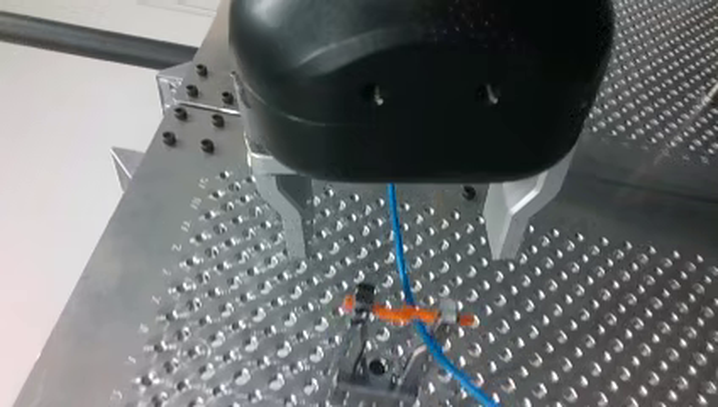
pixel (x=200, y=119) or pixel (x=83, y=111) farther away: pixel (x=83, y=111)
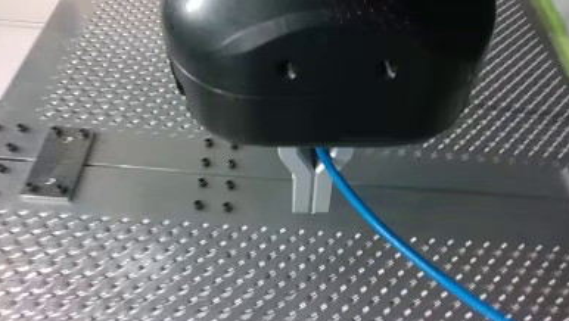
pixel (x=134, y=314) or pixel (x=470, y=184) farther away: pixel (x=470, y=184)
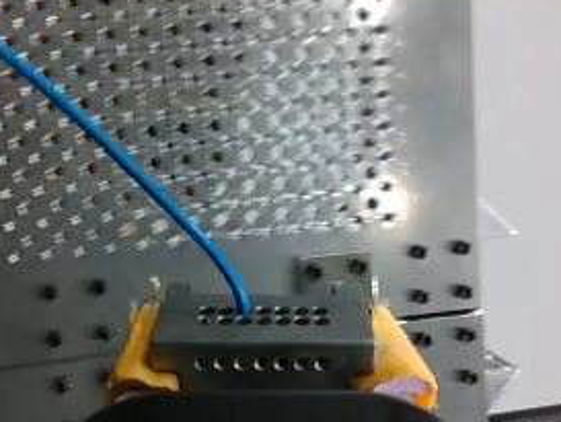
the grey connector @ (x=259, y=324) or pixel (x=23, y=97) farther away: pixel (x=23, y=97)
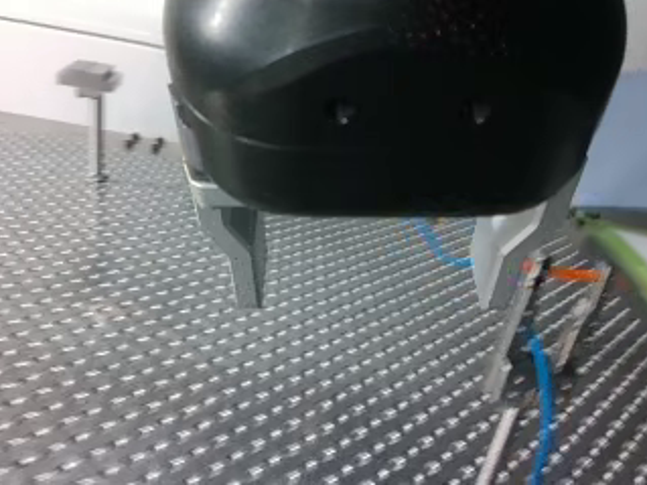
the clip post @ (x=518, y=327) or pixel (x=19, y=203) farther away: pixel (x=19, y=203)
